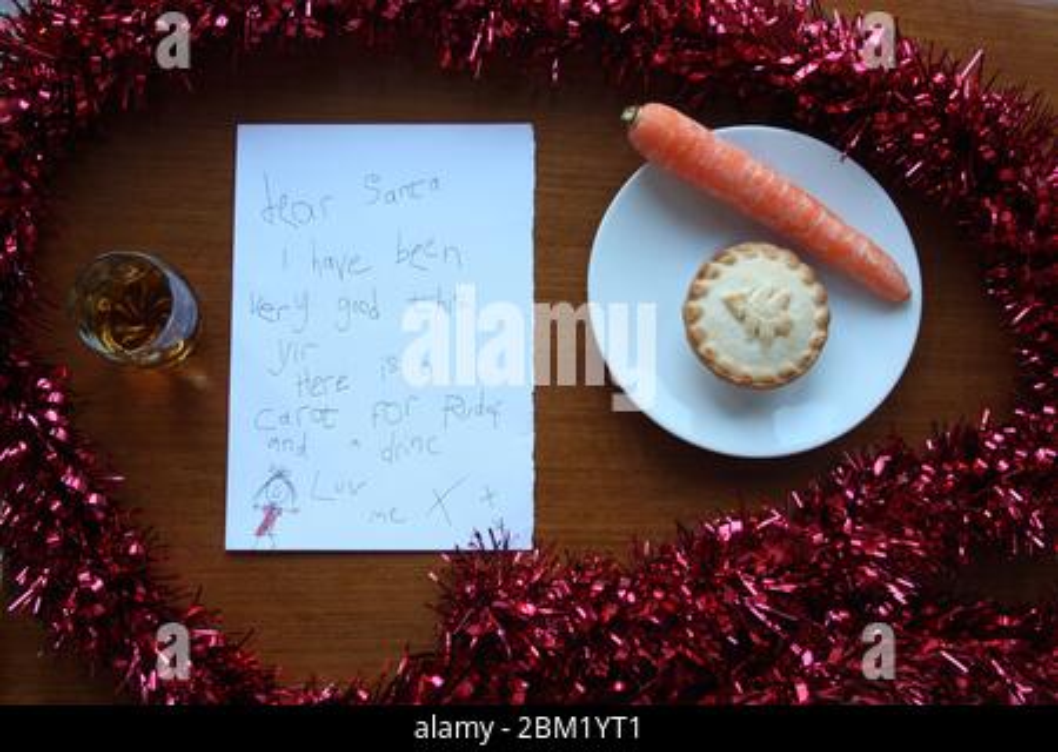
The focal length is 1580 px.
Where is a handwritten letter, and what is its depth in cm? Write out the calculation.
Position in the image: (382, 337)
Edge pixels: (372, 548), (391, 125)
Apparent size = √((391 − 372)² + (548 − 125)²) = 423 px
Physical size ≈ 21.0 cm
Depth = focal length × physical size / apparent size = 1580 × 21.0 / 423 = 78.4 cm
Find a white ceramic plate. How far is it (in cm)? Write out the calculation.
Position in the image: (704, 229)
Edge pixels: (605, 217), (894, 384)
Apparent size = √((894 − 605)² + (384 − 217)²) = 334 px
Physical size ≈ 16.3 cm
Depth = focal length × physical size / apparent size = 1580 × 16.3 / 334 = 77.1 cm
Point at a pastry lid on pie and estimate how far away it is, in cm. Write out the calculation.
Position in the image: (758, 316)
Edge pixels: (704, 266), (809, 365)
Apparent size = √((809 − 704)² + (365 − 266)²) = 144 px
Physical size ≈ 6.9 cm
Depth = focal length × physical size / apparent size = 1580 × 6.9 / 144 = 75.7 cm
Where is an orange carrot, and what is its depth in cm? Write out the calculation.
Position in the image: (760, 196)
Edge pixels: (626, 111), (908, 290)
Apparent size = √((908 − 626)² + (290 − 111)²) = 334 px
Physical size ≈ 16.1 cm
Depth = focal length × physical size / apparent size = 1580 × 16.1 / 334 = 76.2 cm
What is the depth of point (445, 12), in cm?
77.0
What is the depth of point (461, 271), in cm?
78.7
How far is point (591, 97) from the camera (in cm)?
79.1
